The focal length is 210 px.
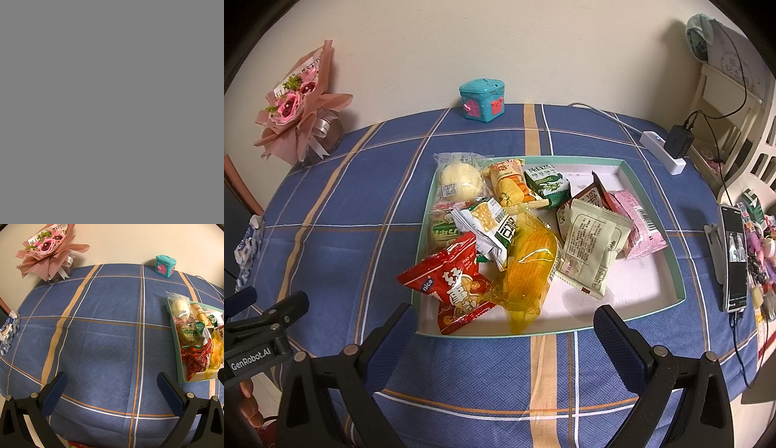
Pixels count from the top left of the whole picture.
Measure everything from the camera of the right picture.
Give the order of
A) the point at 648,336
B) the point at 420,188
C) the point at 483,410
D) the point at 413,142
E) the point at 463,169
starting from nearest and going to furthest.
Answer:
the point at 483,410 < the point at 648,336 < the point at 463,169 < the point at 420,188 < the point at 413,142

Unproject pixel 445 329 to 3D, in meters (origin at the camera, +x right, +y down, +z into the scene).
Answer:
(-0.054, 0.081, 0.182)

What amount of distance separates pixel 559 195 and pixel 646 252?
0.122 m

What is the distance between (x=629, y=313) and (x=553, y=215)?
0.145 meters

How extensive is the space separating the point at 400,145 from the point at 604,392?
517 millimetres

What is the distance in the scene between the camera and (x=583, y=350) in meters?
0.176

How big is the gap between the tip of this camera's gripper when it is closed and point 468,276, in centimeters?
5.3

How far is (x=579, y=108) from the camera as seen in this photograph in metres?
0.433

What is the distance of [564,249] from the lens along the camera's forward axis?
8.08 inches

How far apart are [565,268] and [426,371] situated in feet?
0.571

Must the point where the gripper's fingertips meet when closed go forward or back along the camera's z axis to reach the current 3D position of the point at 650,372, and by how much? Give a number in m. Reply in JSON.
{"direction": "back", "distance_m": 0.078}

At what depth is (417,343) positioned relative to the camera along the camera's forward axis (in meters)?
0.184

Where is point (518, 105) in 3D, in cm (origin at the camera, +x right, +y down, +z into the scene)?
(3.6, -33.6, 44.2)

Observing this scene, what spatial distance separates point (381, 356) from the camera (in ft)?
0.211

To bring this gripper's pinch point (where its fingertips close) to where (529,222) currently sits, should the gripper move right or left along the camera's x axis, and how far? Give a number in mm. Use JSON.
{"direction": "right", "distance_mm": 23}

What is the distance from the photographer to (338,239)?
0.259m

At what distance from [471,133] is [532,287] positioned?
1.082 feet

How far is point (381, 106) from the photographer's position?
0.429 meters

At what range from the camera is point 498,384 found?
164mm

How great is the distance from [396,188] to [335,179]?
0.670ft

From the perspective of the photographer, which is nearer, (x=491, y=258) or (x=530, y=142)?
(x=491, y=258)

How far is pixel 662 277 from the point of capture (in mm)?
203

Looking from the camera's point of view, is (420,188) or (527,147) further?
(527,147)

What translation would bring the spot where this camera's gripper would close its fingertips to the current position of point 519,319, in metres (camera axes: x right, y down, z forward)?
(0.013, 0.035, 0.057)

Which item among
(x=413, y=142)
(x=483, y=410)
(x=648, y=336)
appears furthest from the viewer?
(x=413, y=142)

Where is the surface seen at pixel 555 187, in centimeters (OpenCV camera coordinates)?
(6.1, -6.4, 23.6)
